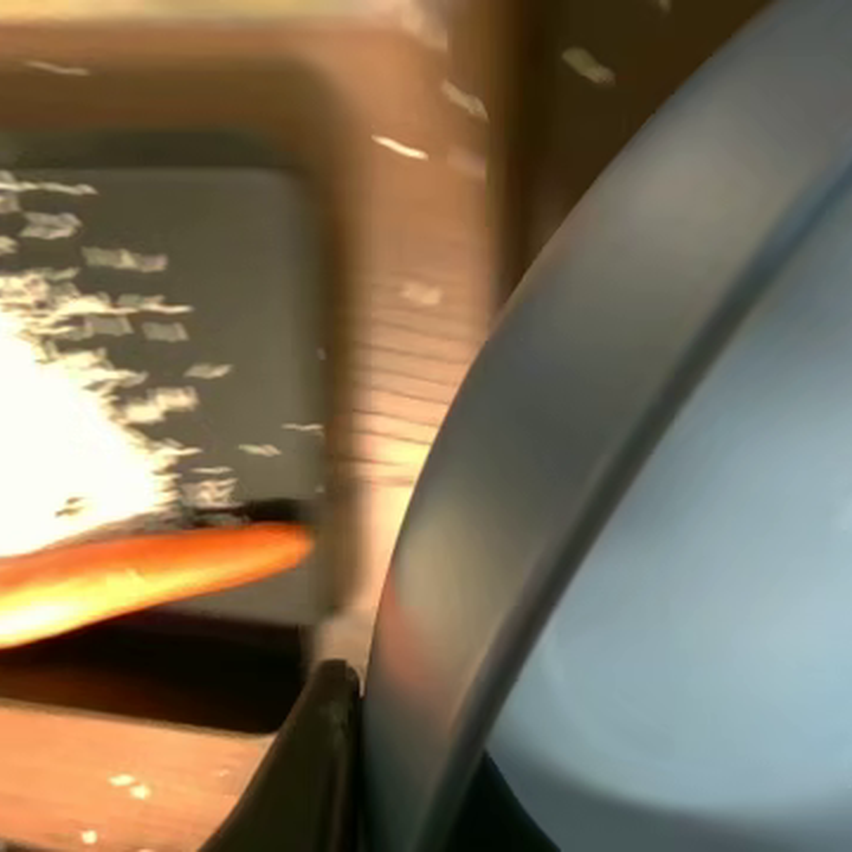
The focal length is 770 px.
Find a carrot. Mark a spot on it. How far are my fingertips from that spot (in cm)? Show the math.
Where the fingertips would meet: pixel (370, 699), depth ~ 9.5 cm
Carrot: pixel (53, 590), depth ~ 26.6 cm
Ahead = object depth - fingertip depth = 26.6 - 9.5 = 17.1 cm
Right of the fingertips ~ -11.2 cm
Down from the fingertips ~ 2.3 cm
Straight-line distance = sqrt(ahead**2 + right**2 + down**2) = sqrt(17.1**2 + (-11.2)**2 + 2.3**2) = 20.6 cm
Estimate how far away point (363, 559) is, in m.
0.268
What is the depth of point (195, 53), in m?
0.235
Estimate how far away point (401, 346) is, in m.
0.246
